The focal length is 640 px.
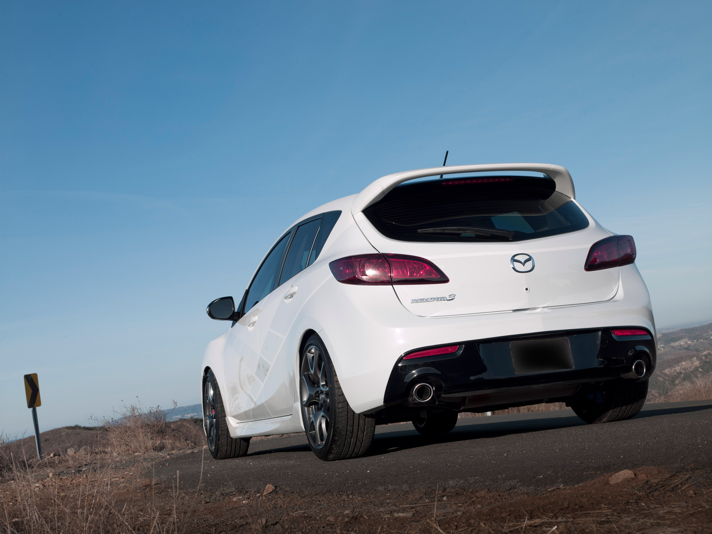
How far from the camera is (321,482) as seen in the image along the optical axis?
12.2 ft

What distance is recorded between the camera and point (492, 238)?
13.3ft

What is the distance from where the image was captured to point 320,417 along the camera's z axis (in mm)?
4387

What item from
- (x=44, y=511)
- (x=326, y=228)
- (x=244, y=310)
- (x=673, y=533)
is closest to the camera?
(x=673, y=533)

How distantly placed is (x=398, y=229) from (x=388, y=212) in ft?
0.64

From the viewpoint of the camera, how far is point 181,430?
16.4m

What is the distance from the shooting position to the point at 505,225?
418cm

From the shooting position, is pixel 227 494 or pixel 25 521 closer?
pixel 25 521

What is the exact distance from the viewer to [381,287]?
385cm

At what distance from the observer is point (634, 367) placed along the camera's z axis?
13.2ft

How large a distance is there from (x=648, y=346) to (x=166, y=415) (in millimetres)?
13411

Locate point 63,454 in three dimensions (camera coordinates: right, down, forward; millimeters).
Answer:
(-6627, 4262, 14625)

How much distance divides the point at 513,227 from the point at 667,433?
5.14ft

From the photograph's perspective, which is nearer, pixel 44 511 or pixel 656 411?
pixel 44 511

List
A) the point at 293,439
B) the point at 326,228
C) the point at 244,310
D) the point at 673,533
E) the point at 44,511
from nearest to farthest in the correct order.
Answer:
the point at 673,533 → the point at 44,511 → the point at 326,228 → the point at 244,310 → the point at 293,439

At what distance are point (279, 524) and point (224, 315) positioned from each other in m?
3.75

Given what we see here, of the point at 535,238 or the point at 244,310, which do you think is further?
the point at 244,310

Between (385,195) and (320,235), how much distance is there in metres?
0.71

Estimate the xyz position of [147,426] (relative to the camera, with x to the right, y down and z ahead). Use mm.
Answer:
(-4822, 3686, 14883)

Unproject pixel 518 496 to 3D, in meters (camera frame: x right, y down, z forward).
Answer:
(0.68, 0.96, 2.69)

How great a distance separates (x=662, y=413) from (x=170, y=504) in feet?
15.5

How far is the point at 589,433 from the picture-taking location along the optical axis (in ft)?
14.6

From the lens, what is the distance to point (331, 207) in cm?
482
